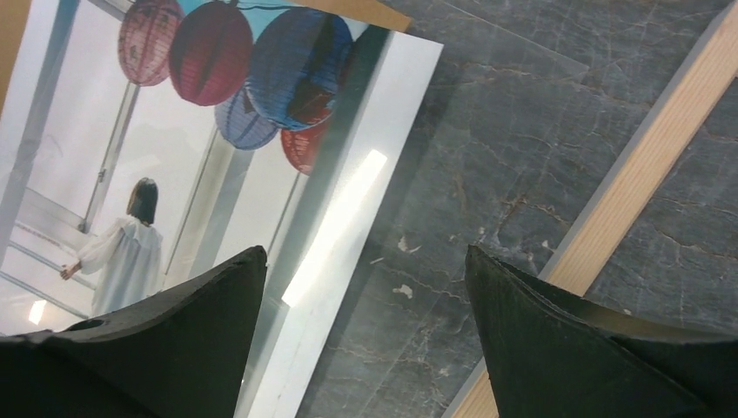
Query: What's the camera's distance to the point at (722, 176)? Roughly is fine.
Result: 170 millimeters
Query: Estimate how far from the lens the point at (721, 281) is. Roughly is fine.
Result: 167 millimeters
Query: Say which is nearer to the lens: the point at (165, 157) or the point at (571, 23).
Result: the point at (571, 23)
